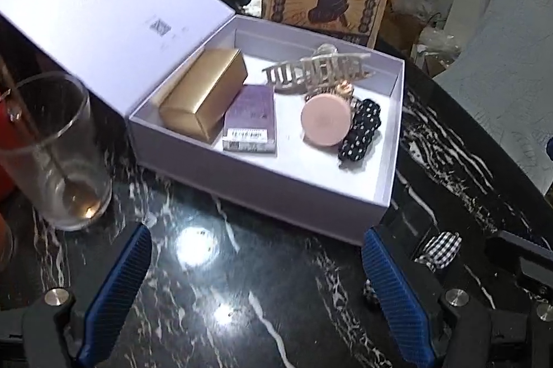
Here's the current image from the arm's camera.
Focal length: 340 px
the pink round compact width, estimated:
49 millimetres.
measured distance the lilac box near (110, 11) to the pink round compact near (325, 114):
242 millimetres.
the gold box near (194, 109) z-depth:
302 millimetres.
